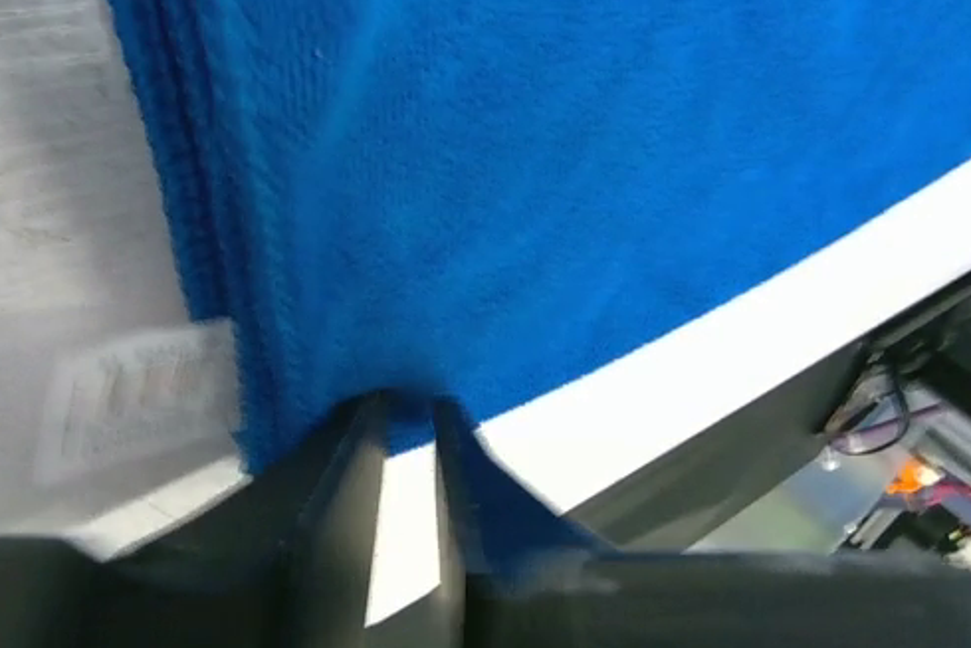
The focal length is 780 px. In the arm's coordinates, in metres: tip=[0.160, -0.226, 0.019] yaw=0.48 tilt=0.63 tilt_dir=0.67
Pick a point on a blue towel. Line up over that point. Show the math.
Blue towel: pixel (502, 102)
Spot straight below the gripper: (397, 402)
Gap right in the picture ≈ 0.023 m
Gap up in the picture ≈ 0.057 m
Picture right, in the arm's axes = (cos(yaw), sin(yaw)) = (cos(0.48), sin(0.48)) = (0.887, 0.462)
Picture up, in the arm's axes = (-sin(yaw), cos(yaw)) = (-0.462, 0.887)
Move = gap right · picture right + gap up · picture up = 0.023 · (0.887, 0.462) + 0.057 · (-0.462, 0.887) = (-0.006, 0.061) m
Goal = tip + move = (0.160, -0.226) + (-0.006, 0.061) = (0.154, -0.165) m
Distance to move = √((-0.006)² + 0.061²) = 0.061 m
Lined up already (within 0.02 m)? 0.061 ≥ 0.02, so no
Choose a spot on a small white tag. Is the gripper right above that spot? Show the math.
Small white tag: pixel (145, 395)
Spot straight below the gripper: (397, 402)
Gap right in the picture ≈ -0.041 m
Gap up in the picture ≈ 0.023 m
Picture right, in the arm's axes = (cos(yaw), sin(yaw)) = (cos(0.48), sin(0.48)) = (0.887, 0.462)
Picture up, in the arm's axes = (-sin(yaw), cos(yaw)) = (-0.462, 0.887)
Move = gap right · picture right + gap up · picture up = -0.041 · (0.887, 0.462) + 0.023 · (-0.462, 0.887) = (-0.047, 0.001) m
Goal = tip + move = (0.160, -0.226) + (-0.047, 0.001) = (0.113, -0.225) m
Distance to move = √((-0.047)² + 0.001²) = 0.047 m
Lined up (within 0.02 m)? 0.047 ≥ 0.02, so no
